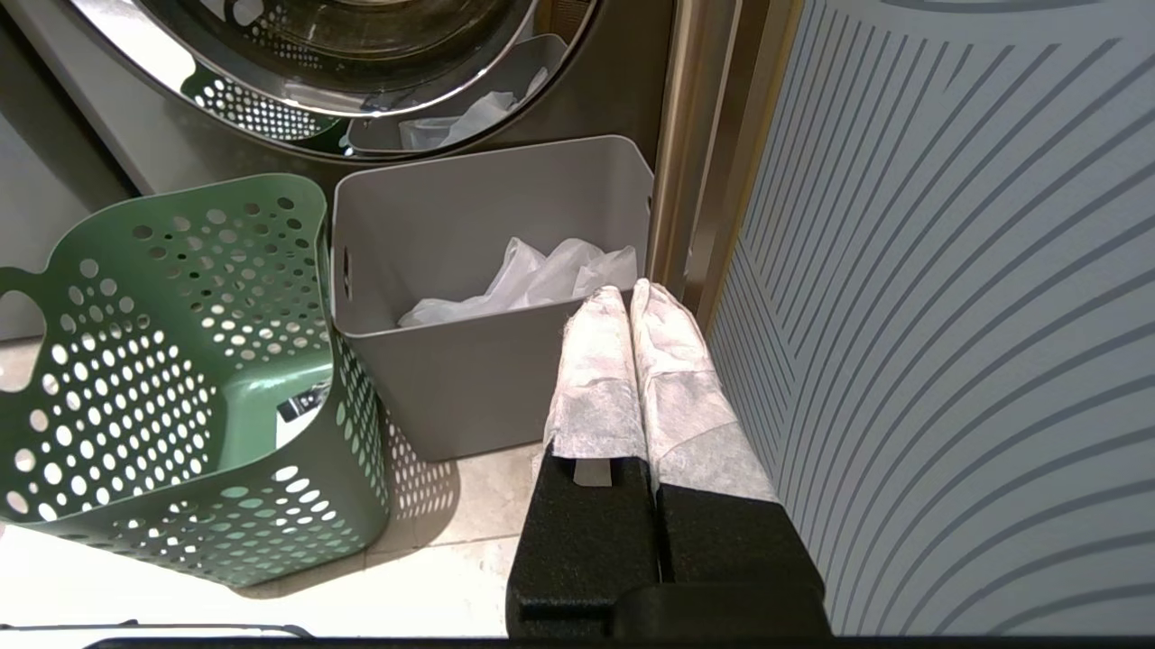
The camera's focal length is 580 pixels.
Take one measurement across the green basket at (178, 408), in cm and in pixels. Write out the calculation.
Real size ≈ 42.2 cm
Edge pixels: (138, 200), (211, 579)
Apparent size = √((211 - 138)² + (579 - 200)²) = 386 px
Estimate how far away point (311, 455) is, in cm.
49.9
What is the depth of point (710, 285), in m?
0.415
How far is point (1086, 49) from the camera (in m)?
0.153
